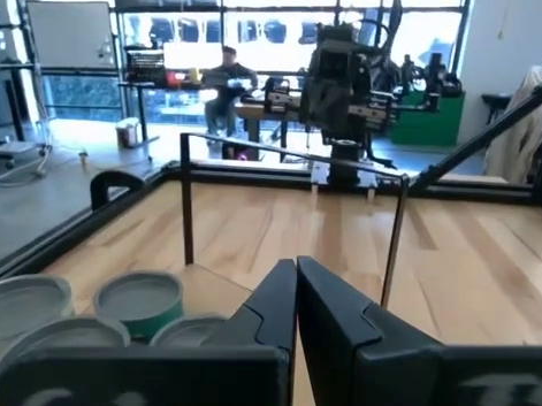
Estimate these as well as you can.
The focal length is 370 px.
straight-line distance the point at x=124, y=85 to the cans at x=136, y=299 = 13.3 ft
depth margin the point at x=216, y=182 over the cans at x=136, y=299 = 1.6 ft
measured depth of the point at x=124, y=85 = 12.7 ft
